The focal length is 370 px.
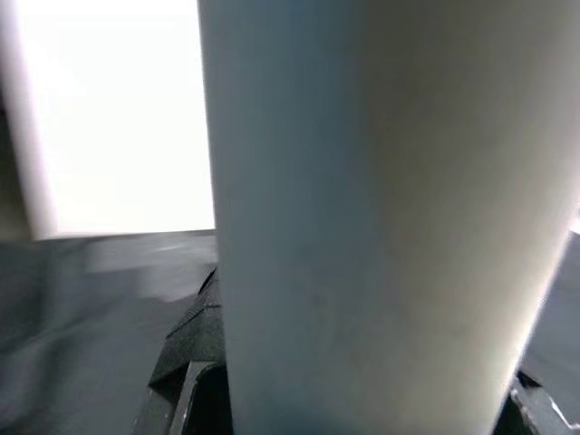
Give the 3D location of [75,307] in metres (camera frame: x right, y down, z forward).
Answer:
(-0.166, 0.073, 0.282)

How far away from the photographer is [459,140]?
0.130ft

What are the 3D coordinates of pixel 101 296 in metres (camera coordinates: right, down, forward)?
(-0.153, 0.068, 0.296)

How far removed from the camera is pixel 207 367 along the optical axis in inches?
2.46

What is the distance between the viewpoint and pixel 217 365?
0.062 m

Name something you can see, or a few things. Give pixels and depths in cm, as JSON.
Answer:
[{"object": "leg", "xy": [362, 227], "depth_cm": 4.5}]

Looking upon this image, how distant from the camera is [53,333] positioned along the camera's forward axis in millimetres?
256

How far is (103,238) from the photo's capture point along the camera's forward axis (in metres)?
0.369

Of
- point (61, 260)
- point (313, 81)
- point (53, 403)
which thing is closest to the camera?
point (313, 81)

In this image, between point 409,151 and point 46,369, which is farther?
point 46,369

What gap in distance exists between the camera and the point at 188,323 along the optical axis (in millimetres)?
73

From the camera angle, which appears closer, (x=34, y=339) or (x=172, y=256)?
(x=34, y=339)

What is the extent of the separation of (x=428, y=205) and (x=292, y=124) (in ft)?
0.061

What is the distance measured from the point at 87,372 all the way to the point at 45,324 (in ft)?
0.194

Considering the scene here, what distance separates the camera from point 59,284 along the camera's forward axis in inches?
11.93

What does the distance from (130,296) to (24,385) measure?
0.092m

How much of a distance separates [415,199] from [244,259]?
0.082 ft

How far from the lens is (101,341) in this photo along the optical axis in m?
0.256
